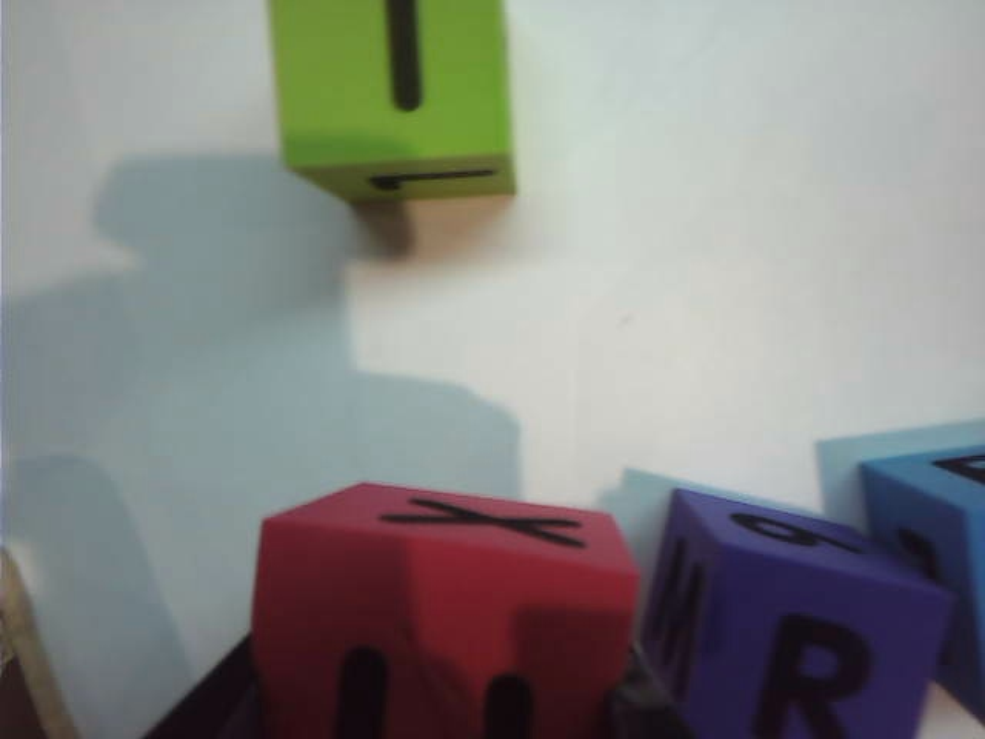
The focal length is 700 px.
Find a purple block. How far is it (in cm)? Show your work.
Pixel: (788, 630)
Opposite edges: (649, 604), (935, 667)
Apparent size = √((935 − 649)² + (667 − 604)²) = 293 px
Actual size ≈ 6.9 cm
Distance = focal length × actual size ÷ apparent size = 700 × 6.9 ÷ 293 = 16.5 cm
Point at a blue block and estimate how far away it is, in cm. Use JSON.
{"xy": [925, 499], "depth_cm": 16.5}
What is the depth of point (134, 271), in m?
0.204
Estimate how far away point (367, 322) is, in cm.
20.2
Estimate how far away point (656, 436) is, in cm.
20.1
